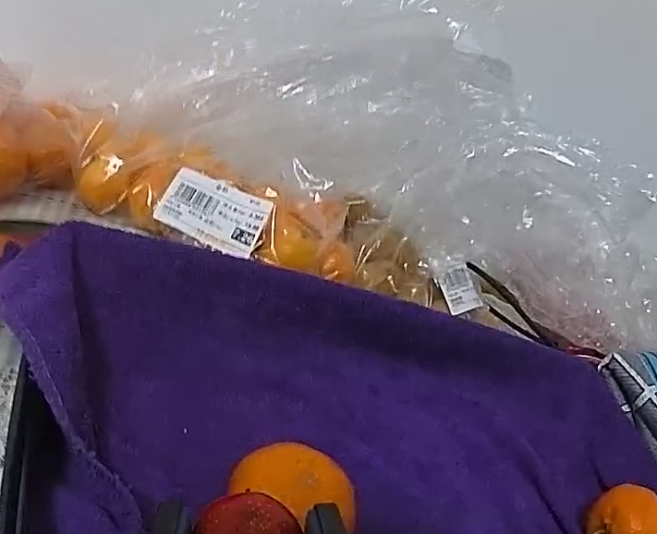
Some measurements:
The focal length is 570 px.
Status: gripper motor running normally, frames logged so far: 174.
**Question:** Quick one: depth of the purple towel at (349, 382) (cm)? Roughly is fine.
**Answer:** 26

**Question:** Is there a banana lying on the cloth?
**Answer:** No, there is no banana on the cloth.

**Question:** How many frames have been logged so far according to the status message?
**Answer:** 174 frames

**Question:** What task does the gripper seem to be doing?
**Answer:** It seems to be picking up or moving a round red item on the cloth.

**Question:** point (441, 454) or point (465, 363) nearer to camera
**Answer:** point (441, 454)

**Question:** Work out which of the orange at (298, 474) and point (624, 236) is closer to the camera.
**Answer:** orange at (298, 474)

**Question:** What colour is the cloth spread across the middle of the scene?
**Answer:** The cloth is purple.

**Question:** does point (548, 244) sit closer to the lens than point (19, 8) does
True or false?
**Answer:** false

